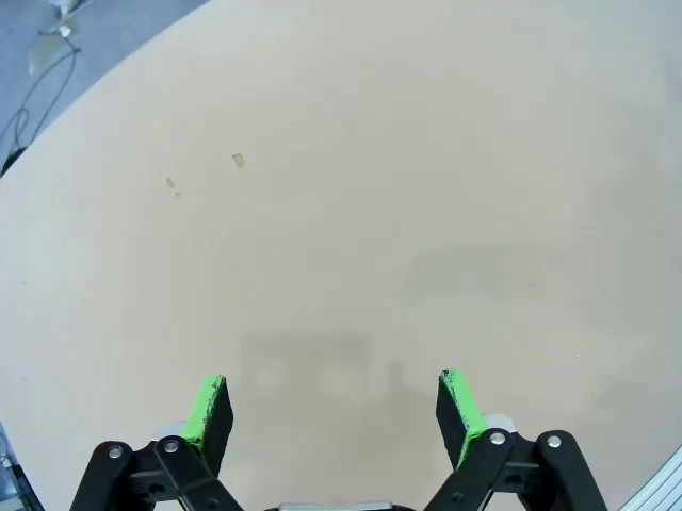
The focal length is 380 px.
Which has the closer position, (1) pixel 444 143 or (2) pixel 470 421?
(2) pixel 470 421

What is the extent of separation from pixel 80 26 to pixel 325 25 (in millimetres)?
2057

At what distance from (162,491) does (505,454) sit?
0.314ft

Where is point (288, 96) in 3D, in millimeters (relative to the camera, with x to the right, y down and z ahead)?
(-49, -147, 288)

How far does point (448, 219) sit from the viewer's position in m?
0.266

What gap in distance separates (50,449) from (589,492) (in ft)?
1.387

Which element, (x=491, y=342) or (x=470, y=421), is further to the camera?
(x=491, y=342)

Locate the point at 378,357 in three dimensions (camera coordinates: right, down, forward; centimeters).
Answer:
(2.1, 5.6, 26.0)

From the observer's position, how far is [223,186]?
0.282 meters

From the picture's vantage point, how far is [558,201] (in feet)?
0.876

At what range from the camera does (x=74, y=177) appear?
30.0 centimetres

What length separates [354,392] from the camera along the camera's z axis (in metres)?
0.258

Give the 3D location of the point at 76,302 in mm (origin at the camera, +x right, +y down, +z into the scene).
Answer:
(-244, 24, 284)

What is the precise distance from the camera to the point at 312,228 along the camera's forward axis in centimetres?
27.2

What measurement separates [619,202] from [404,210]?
0.188 meters

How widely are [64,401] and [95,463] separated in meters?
0.282

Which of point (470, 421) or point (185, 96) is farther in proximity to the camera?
point (185, 96)

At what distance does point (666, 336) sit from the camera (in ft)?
0.792

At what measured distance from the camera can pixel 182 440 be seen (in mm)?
93

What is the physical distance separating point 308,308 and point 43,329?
0.882 feet

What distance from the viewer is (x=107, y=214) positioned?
0.950ft
